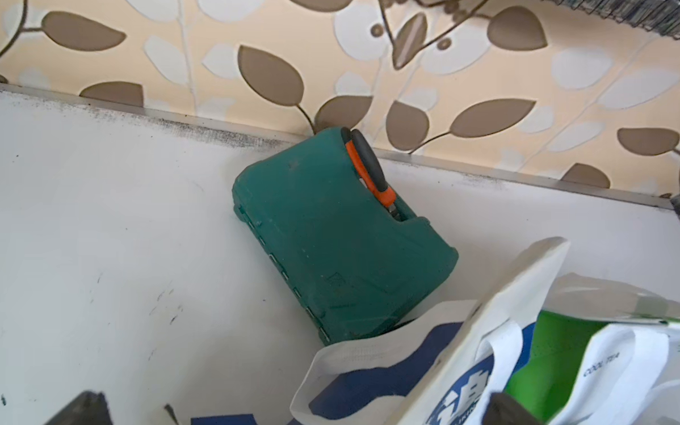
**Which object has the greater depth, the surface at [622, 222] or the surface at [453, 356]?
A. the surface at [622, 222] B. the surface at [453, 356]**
A

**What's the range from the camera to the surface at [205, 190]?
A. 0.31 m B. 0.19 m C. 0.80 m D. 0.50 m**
D

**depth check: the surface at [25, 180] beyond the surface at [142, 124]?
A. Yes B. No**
B

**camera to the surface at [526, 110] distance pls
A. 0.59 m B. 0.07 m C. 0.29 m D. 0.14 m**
A

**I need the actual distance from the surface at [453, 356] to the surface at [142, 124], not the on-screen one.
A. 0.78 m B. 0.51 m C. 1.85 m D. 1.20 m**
B

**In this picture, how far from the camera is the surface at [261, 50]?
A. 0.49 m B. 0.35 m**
A

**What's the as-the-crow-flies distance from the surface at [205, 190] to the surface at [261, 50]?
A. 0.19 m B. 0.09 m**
A

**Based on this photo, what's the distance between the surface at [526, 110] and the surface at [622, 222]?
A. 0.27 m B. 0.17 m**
A

